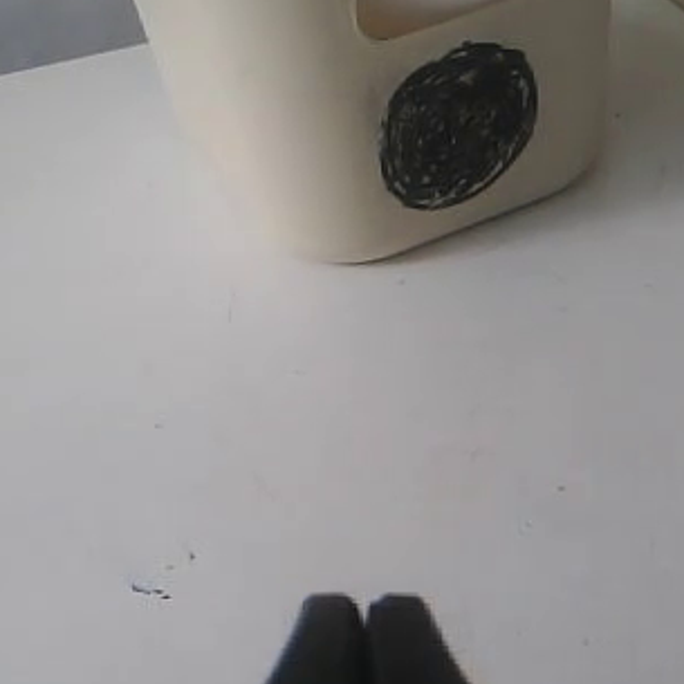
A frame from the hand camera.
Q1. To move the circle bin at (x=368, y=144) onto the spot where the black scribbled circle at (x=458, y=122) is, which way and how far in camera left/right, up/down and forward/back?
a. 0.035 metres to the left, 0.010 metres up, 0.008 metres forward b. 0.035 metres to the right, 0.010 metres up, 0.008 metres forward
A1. b

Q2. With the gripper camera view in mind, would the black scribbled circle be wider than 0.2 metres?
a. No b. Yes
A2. a

